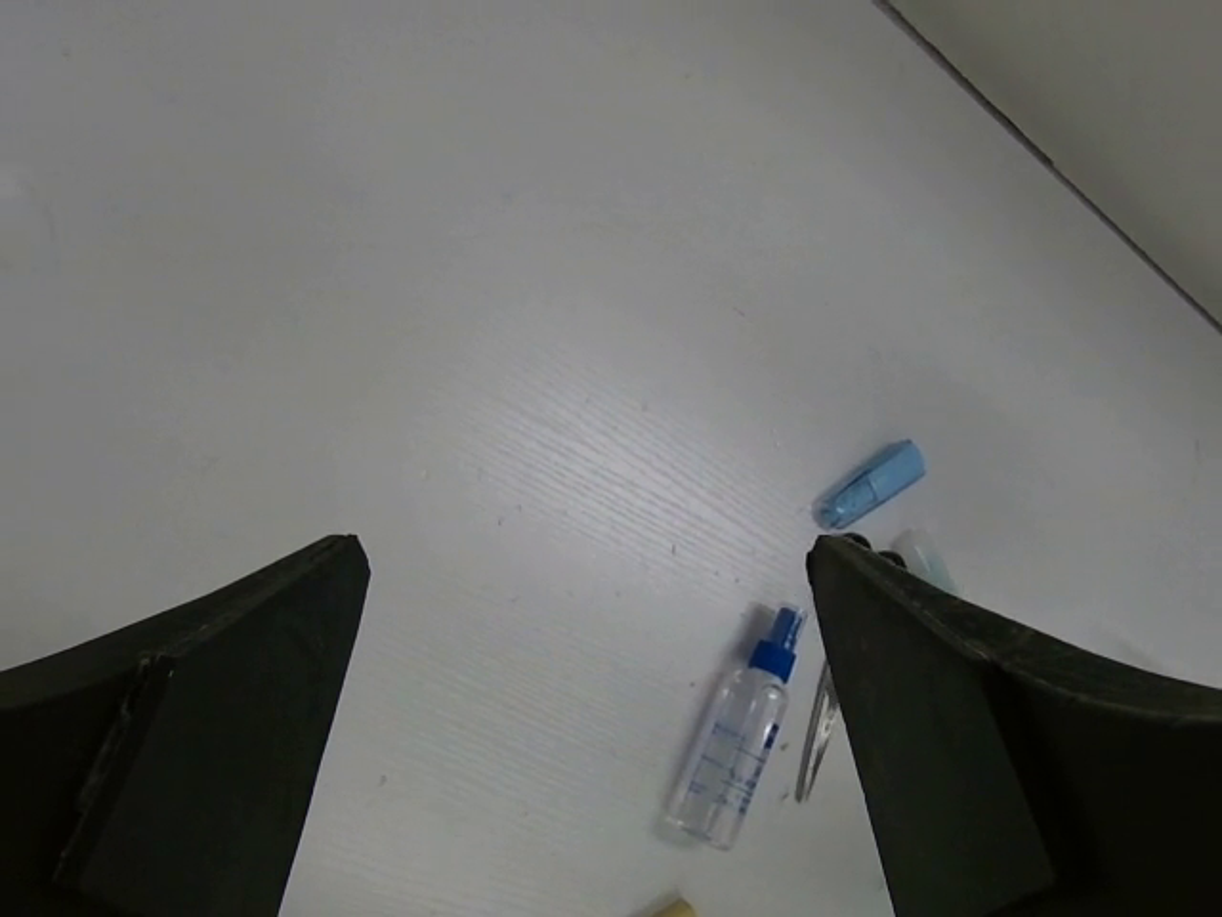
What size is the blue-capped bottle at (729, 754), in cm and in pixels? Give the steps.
Actual size: about 12.8 cm
Edge pixels: (695, 837), (790, 607)
Size in the image = sqrt((790 - 695)^2 + (837 - 607)^2) = 249 px
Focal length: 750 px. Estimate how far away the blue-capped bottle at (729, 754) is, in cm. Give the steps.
Distance = focal length * actual size / size in the image = 750 * 12.8 / 249 = 38.6 cm
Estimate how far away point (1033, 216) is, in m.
0.566
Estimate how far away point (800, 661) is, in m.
0.432
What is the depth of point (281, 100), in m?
0.347
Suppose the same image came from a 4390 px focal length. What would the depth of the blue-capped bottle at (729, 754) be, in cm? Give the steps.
Distance = focal length * actual size / size in the image = 4390 * 12.8 / 249 = 225.7 cm
